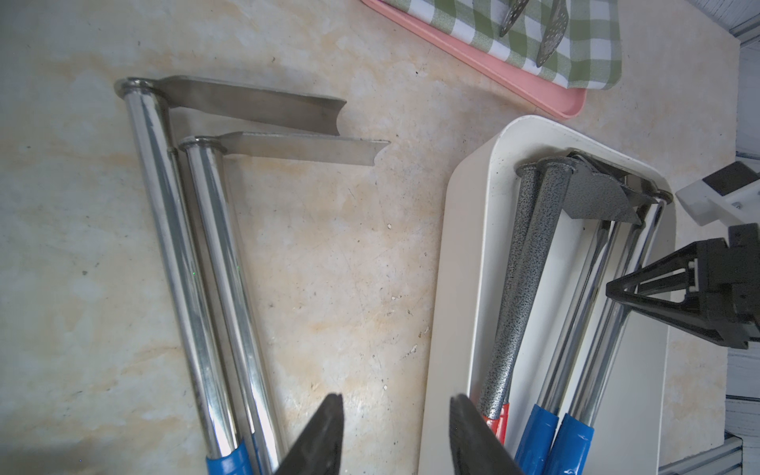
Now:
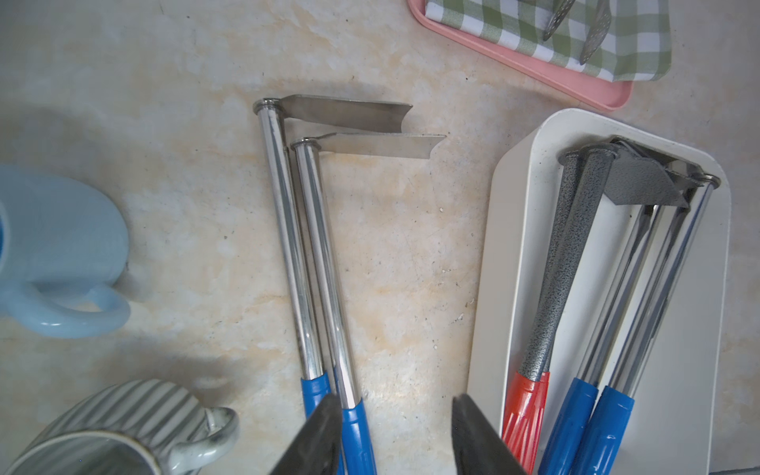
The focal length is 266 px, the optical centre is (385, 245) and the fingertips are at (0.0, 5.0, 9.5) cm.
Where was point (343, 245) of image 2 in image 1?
[265, 275]
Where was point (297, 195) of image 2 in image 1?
[192, 212]
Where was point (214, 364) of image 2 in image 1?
[72, 452]
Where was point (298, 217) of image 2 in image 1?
[194, 241]
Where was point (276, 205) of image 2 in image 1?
[158, 224]
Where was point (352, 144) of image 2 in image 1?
[274, 146]
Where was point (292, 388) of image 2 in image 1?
[197, 466]
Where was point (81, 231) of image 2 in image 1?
out of view
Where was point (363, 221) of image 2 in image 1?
[291, 243]
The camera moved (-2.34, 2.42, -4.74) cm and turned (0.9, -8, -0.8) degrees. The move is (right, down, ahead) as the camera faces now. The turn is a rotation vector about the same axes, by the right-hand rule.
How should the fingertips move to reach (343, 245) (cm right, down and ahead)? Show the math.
In image 1: (265, 275)
Lens distortion: small
Without the rotation = (265, 275) rotated by (-0.9, 8, 0.8) degrees = (307, 276)
Shift in x = 307 - 343 = -36 px
Pixels from centre = 307 - 385 = -78 px
Depth = (focal length × move right - pixels from centre × move ahead) / shift = (266 × (-2.34) - (-78) × (-4.74)) / (-36) = (-622.44 - 369.72) / (-36) = -992.16 / (-36) = 27.6 cm
Right of the camera = (x - centre x) × depth / focal length = (343 - 385) × 27.6 / 266 = -4.4 cm
Down from the camera = (y - centre y) × depth / focal length = (245 - 245) × 27.6 / 266 = 0.0 cm
Offset = (right, down, depth) - fingertips = (-4.4, 0.0, 27.6) - (0.0, 5.0, 9.5) = (-4.4, -5.0, 18.1) cm
Between the fingers? no
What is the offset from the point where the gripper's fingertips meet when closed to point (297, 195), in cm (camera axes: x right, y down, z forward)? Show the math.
In image 1: (192, 212)
Lens distortion: small
Without the rotation = (192, 212) rotated by (-0.9, 8, 0.8) degrees = (244, 217)
Shift in x = 244 - 297 = -53 px
Pixels from centre = 244 - 385 = -141 px
Depth = (focal length × move right - pixels from centre × move ahead) / shift = (266 × (-2.34) - (-141) × (-4.74)) / (-53) = (-622.44 - 668.34) / (-53) = -1290.78 / (-53) = 24.4 cm
Right of the camera ≈ -8.1 cm
Down from the camera ≈ -4.3 cm
Offset = (right, down, depth) - fingertips = (-8.1, -4.3, 24.4) - (0.0, 5.0, 9.5) = (-8.1, -9.3, 14.9) cm
Between the fingers? no
